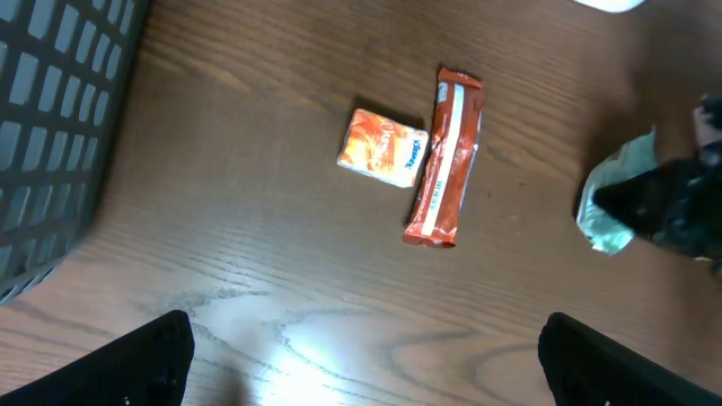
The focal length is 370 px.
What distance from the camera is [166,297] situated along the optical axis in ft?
1.131

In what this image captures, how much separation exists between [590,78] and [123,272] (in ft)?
1.678

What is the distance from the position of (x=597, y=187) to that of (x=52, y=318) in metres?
0.542

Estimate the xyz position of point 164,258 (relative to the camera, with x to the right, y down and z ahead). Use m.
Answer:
(-0.188, 0.052, 0.343)

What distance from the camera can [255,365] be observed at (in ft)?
1.181

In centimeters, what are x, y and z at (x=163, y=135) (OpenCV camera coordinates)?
(-18.6, -6.3, 33.6)

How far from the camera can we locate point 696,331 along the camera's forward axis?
1.405 feet

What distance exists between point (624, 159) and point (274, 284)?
0.371 m

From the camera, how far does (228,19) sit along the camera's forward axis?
0.337m

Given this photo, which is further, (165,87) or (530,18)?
(530,18)

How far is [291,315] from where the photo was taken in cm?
36.2

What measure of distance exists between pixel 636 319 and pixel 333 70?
436mm

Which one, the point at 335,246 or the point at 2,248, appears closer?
the point at 2,248

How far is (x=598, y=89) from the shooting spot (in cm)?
39.3

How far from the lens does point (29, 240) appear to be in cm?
24.2

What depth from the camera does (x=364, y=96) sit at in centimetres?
35.9

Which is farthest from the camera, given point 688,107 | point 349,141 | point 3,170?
point 688,107
